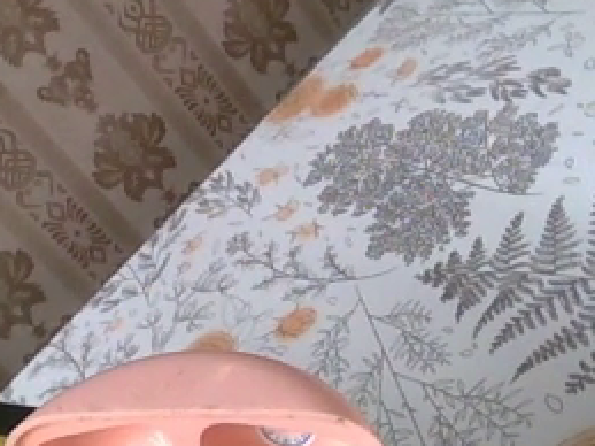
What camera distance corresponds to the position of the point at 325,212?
0.500 m

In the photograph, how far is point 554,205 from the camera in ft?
1.335

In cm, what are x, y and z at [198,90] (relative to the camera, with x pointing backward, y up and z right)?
(-68.4, 10.1, -7.7)

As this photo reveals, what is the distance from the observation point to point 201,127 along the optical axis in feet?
2.266

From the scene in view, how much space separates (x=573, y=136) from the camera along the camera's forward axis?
43.3 cm

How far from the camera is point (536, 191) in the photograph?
41.9 centimetres

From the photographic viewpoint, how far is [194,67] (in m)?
0.678

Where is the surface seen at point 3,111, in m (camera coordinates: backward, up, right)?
(-0.603, 0.078, -0.204)

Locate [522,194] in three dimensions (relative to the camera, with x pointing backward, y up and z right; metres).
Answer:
(-0.423, 0.013, 0.100)

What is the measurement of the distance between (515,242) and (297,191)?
16.0 centimetres

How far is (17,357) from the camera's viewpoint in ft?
2.111

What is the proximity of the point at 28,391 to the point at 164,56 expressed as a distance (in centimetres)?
26.8

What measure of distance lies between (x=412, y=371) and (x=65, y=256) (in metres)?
0.347

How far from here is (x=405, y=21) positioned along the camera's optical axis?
60.3 centimetres

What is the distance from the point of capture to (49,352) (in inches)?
21.97
